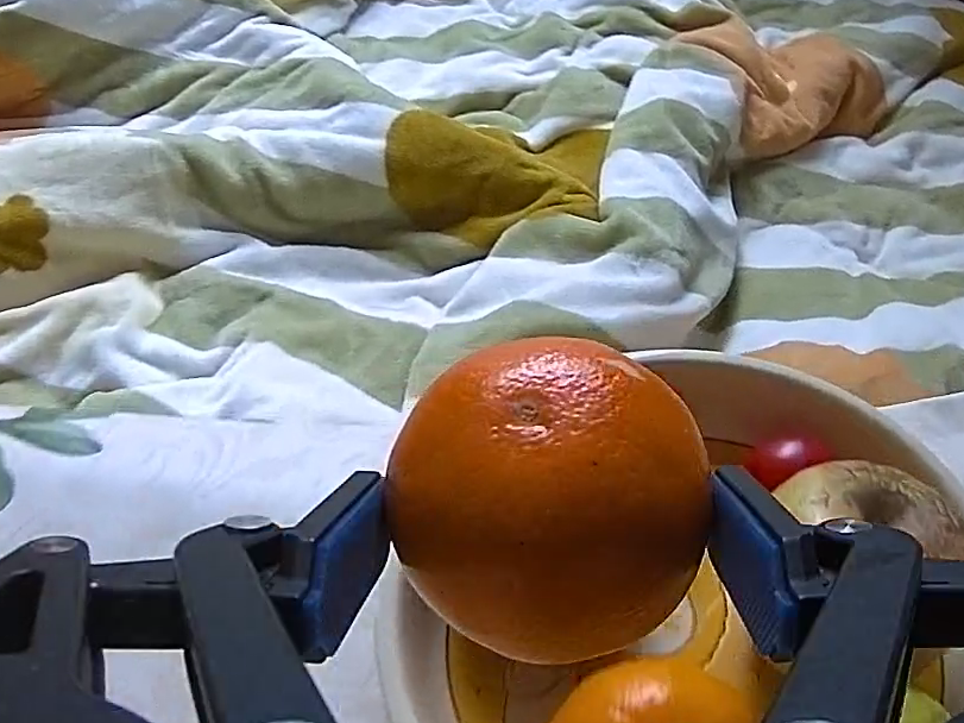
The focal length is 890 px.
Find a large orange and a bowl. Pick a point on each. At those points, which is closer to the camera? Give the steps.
Large orange: at (547, 478), depth ≈ 12.4 cm
Bowl: at (441, 683), depth ≈ 23.2 cm
Compare the depths: 12.4 < 23.2
Closer to the camera: large orange
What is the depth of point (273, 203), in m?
0.641
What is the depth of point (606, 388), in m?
0.134
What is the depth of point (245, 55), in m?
0.757
